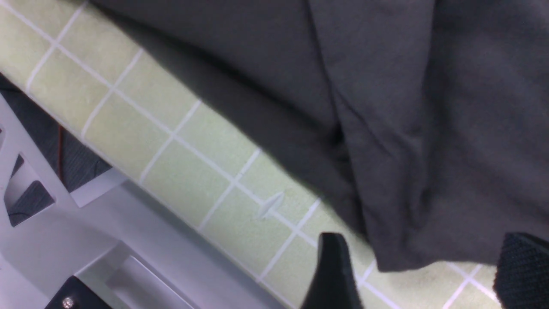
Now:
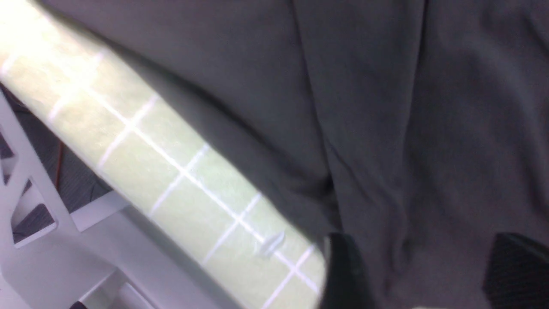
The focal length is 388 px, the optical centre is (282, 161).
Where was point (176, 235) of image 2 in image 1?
[166, 202]
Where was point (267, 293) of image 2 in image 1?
[268, 257]
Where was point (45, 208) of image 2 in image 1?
[42, 186]
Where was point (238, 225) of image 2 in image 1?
[234, 187]
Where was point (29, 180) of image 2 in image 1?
[20, 156]
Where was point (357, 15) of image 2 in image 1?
out of view
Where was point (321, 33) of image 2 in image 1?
out of view
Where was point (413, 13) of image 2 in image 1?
out of view
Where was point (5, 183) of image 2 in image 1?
out of view
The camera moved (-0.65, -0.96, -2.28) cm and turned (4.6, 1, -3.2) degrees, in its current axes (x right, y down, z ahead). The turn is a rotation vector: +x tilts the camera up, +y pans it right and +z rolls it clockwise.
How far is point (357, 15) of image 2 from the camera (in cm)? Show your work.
Same point in image 1: out of view, so can't triangulate
Depth by eye ≈ 26.1 cm
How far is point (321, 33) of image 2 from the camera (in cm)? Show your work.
Same point in image 1: out of view, so can't triangulate
Depth by eye ≈ 26.3 cm
